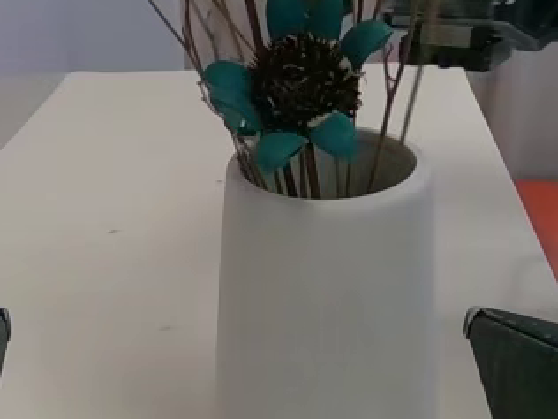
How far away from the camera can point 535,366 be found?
89mm

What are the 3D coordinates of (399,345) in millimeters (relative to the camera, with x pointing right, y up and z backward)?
(33, -38, -197)

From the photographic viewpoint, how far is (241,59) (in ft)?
0.611

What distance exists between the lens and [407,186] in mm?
184

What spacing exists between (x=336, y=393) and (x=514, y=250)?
24.9 cm

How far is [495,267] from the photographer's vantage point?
399 millimetres

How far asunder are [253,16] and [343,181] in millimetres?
51

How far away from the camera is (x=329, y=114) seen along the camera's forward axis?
0.174 meters

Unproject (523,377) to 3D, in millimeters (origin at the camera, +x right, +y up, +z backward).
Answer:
(31, -22, -93)

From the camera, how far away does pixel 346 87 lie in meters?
0.174

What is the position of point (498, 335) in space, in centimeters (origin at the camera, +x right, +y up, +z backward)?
(3.0, -1.8, -10.0)

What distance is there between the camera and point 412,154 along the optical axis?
0.195 metres

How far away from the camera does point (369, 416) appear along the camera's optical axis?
0.657 feet

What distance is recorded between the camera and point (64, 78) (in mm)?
728

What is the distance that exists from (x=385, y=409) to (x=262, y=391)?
0.036m

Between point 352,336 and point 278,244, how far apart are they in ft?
0.109

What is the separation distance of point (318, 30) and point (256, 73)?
1.7 centimetres
